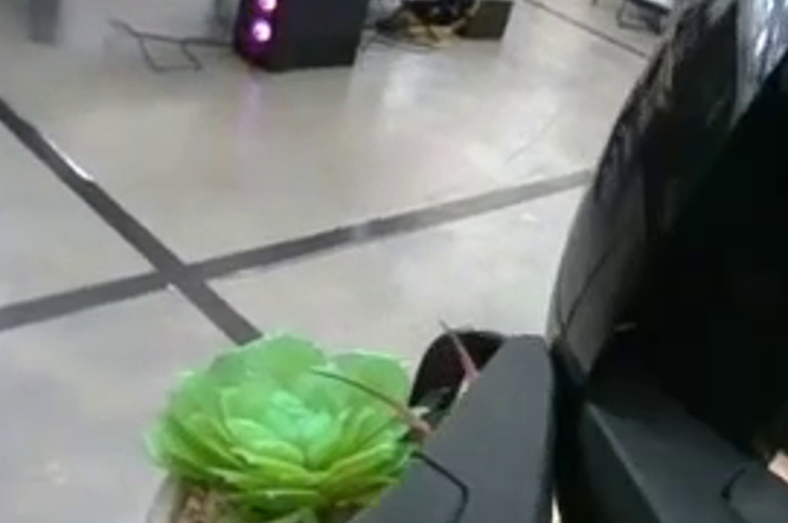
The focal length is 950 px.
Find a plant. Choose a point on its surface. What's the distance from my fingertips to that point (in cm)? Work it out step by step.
Where the fingertips would meet: pixel (567, 390), depth ≈ 11.0 cm
Plant: pixel (283, 434), depth ≈ 32.1 cm
Ahead = object depth − fingertip depth = 32.1 − 11.0 = 21.1 cm
Right of the fingertips ≈ -7.7 cm
Down from the fingertips ≈ 5.2 cm
Distance = √(ahead² + right² + down²) = √(21.1² + (-7.7)² + 5.2²) = 23.1 cm
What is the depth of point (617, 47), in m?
5.366
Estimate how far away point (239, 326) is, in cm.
209.6
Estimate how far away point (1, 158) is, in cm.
243.2
